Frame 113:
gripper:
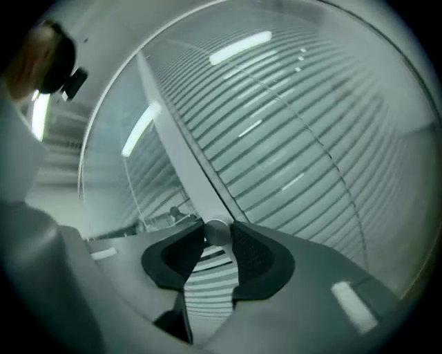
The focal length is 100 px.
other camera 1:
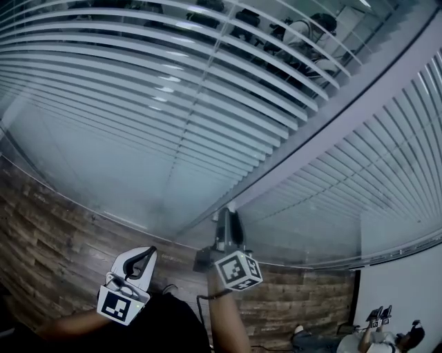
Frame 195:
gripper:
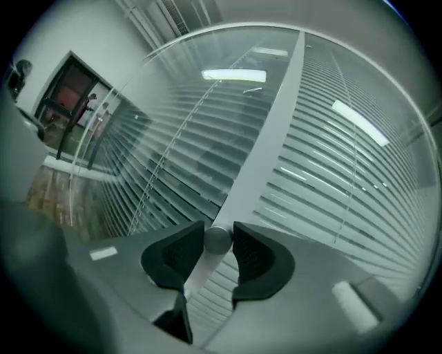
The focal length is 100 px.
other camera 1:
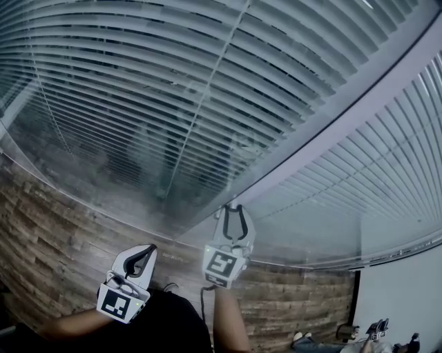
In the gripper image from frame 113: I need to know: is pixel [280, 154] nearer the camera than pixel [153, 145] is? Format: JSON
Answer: {"result": true}
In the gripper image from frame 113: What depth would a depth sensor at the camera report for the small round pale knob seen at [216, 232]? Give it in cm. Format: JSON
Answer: {"result_cm": 10.3}
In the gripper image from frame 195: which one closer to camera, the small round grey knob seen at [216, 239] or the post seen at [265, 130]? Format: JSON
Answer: {"result": "small round grey knob"}
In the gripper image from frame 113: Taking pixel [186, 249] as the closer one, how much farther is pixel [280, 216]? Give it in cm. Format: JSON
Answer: {"result_cm": 5.4}
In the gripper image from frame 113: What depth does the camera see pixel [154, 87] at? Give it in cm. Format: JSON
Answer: {"result_cm": 16.8}
